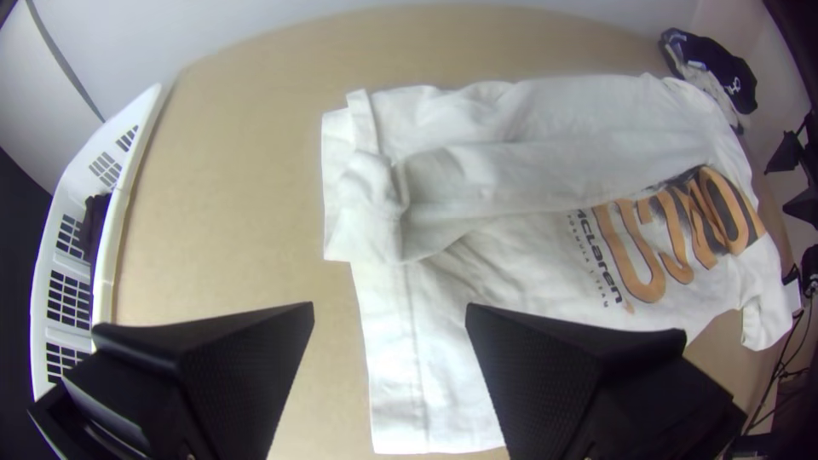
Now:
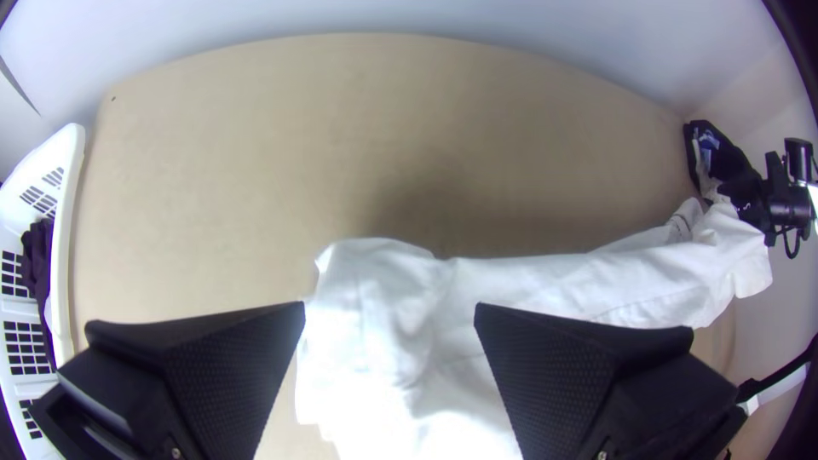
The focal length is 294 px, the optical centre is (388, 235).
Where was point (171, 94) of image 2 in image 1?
[235, 57]
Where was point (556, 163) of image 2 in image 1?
[513, 47]
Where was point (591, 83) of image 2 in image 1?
[546, 14]
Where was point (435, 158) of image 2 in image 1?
[415, 48]
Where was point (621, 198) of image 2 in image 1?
[586, 67]
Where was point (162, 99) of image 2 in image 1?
[228, 60]
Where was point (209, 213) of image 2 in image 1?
[265, 92]
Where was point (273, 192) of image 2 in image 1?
[309, 75]
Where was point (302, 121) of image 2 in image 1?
[327, 47]
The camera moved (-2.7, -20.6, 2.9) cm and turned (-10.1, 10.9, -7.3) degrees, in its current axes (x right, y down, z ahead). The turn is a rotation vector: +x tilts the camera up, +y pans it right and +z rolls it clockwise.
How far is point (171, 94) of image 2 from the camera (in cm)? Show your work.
Match in image 1: (235, 57)
Lens distortion: too large to triangulate
Depth ≈ 20.6 cm
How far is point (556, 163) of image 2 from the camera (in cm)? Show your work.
Match in image 1: (513, 47)
Lens distortion: too large to triangulate
Depth ≈ 25.4 cm
